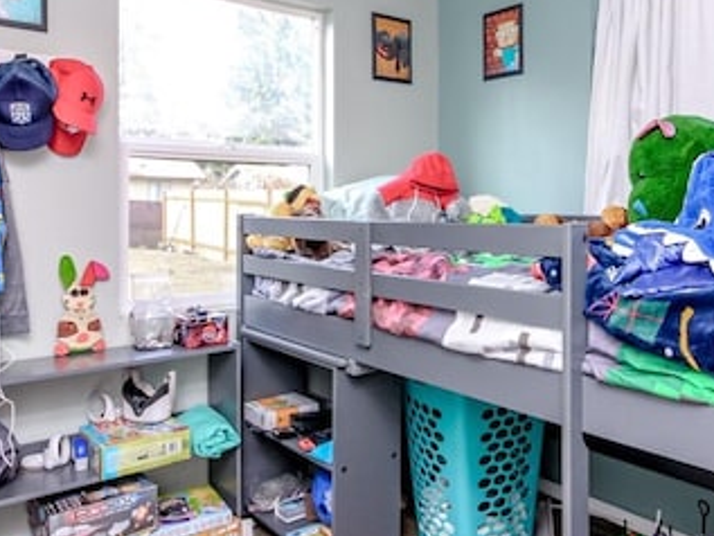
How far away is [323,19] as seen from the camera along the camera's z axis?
9.45ft

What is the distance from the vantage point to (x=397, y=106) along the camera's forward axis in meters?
3.05

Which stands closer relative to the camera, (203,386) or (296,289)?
(296,289)

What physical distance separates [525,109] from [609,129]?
486 mm

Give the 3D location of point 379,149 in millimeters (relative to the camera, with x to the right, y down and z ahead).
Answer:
(114, -549, 3011)

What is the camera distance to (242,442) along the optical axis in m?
2.43

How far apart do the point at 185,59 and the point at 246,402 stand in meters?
1.31

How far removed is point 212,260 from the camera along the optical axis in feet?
8.96

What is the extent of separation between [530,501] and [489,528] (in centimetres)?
19

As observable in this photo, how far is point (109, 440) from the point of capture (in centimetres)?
221

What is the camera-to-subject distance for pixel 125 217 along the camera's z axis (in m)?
2.47

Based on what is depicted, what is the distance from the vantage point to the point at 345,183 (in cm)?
291

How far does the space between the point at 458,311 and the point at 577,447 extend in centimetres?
39

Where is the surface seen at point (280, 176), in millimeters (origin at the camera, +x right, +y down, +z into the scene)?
(-313, -396, 2857)

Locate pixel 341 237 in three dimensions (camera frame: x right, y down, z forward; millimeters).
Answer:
(-36, -91, 1893)

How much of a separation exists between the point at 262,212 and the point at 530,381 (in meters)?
1.59

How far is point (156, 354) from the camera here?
90.9 inches

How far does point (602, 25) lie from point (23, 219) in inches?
83.5

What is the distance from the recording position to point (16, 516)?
236 centimetres

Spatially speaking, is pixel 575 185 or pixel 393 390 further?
pixel 575 185

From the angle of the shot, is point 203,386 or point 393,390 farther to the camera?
point 203,386
